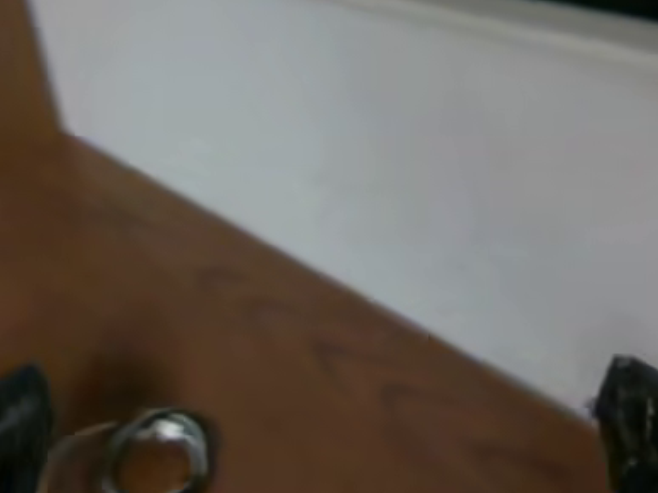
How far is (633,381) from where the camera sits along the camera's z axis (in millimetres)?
90

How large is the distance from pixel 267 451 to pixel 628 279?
1.216 ft

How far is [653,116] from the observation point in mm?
415

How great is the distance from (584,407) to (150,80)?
699 millimetres

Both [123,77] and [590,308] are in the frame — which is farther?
[123,77]

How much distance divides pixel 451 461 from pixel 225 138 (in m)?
0.484

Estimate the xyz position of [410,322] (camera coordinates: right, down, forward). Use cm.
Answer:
(10.0, 9.3, 69.0)

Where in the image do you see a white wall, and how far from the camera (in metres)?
(458, 174), 0.544 metres

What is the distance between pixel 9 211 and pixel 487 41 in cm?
74.3

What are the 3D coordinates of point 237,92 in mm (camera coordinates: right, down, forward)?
(-116, -195, 687)

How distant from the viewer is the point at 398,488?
528 mm

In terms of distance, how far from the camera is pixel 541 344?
0.582m

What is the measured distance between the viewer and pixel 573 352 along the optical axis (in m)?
0.561

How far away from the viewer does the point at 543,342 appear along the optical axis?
22.81 inches

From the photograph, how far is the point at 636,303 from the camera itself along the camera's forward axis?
49.4 centimetres

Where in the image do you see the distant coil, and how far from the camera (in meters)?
(143,463), 0.532 meters

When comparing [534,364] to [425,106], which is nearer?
[425,106]

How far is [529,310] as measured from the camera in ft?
1.868

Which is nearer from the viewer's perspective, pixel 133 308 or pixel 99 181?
pixel 133 308
